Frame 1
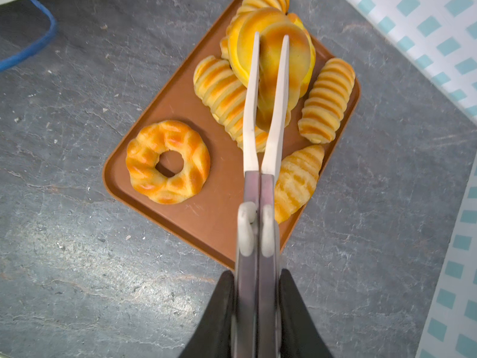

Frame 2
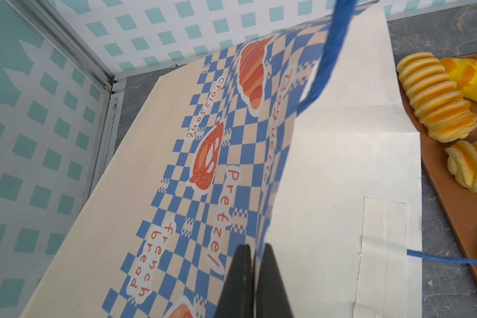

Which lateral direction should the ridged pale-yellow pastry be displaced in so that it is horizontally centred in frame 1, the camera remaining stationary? left
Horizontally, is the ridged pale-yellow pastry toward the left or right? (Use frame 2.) right
